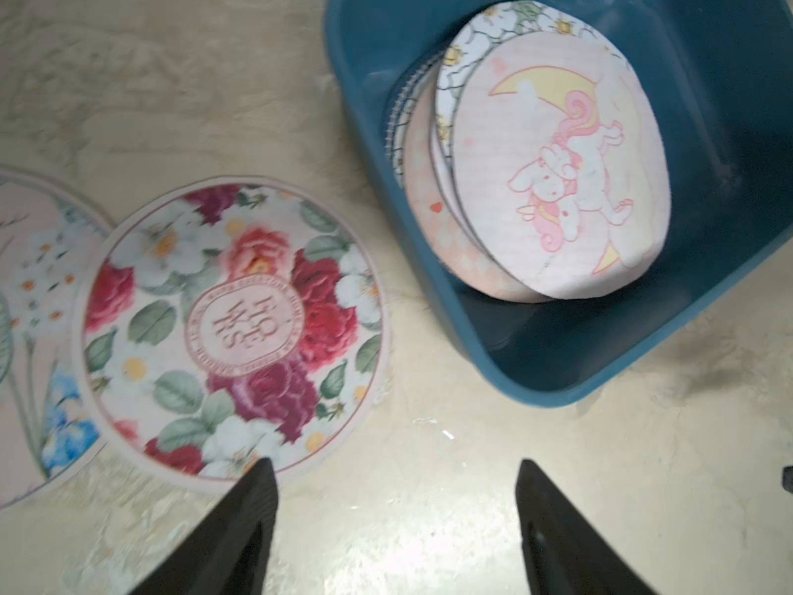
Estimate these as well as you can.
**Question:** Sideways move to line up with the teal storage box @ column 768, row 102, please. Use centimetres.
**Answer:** Just about 29.7 centimetres to the right.

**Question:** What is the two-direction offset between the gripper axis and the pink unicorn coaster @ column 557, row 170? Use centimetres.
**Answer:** Aligning the claw with the pink unicorn coaster @ column 557, row 170 in the gripper's own frame takes 9.7 centimetres to the right and 5.5 centimetres up.

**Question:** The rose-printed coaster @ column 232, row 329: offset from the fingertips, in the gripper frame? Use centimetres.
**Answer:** You'd move 10.6 centimetres to the left, 2.1 centimetres down and 10.5 centimetres forward.

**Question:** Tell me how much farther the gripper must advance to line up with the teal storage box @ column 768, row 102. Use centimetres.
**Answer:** About 24.9 centimetres along the axis.

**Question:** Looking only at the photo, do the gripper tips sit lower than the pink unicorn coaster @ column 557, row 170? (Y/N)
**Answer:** Y.

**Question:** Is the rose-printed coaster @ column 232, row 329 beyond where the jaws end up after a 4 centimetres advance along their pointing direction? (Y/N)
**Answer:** Y

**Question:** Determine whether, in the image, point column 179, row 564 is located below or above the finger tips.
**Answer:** Point column 179, row 564 appears below the finger tips in the image.

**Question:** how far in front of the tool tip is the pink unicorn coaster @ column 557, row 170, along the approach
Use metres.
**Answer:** Approx. 0.168 metres.

